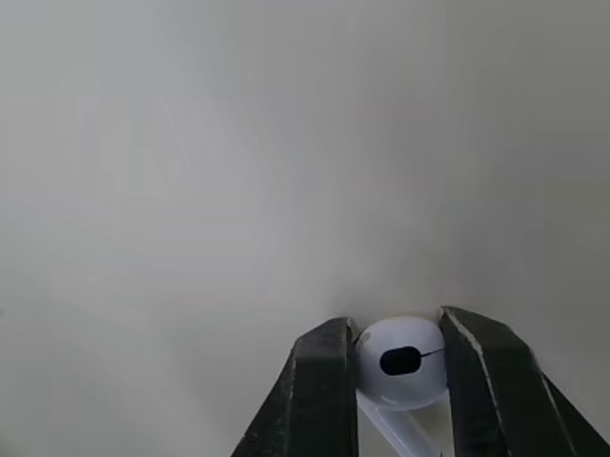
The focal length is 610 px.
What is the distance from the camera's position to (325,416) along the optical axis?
0.069m

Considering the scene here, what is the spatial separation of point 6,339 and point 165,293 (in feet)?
0.121

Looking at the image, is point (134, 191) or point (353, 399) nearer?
point (353, 399)

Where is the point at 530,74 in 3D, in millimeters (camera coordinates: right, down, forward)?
(33, -23, 88)

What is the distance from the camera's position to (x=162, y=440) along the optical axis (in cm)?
12.0

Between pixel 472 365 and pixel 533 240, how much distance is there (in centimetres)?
2.7

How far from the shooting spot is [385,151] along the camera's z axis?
94mm

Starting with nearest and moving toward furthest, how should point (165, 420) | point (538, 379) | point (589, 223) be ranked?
point (538, 379), point (589, 223), point (165, 420)

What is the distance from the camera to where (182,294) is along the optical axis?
0.357 ft

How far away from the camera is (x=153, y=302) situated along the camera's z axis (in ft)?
0.364

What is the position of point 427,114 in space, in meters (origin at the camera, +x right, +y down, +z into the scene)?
(0.019, -0.017, 0.092)

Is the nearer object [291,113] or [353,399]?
[353,399]

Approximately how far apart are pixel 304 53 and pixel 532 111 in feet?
0.117

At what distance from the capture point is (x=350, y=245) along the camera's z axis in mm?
99

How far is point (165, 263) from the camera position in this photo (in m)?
0.108

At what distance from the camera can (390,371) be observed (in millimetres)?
96

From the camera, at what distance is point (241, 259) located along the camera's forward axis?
104 mm

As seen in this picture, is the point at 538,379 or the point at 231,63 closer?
the point at 538,379

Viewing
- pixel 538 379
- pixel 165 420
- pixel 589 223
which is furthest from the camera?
pixel 165 420

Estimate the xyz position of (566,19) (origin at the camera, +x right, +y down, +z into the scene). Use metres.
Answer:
(0.037, -0.030, 0.085)

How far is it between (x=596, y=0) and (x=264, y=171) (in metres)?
0.055

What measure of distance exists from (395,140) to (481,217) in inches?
0.72

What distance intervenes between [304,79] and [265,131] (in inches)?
0.40
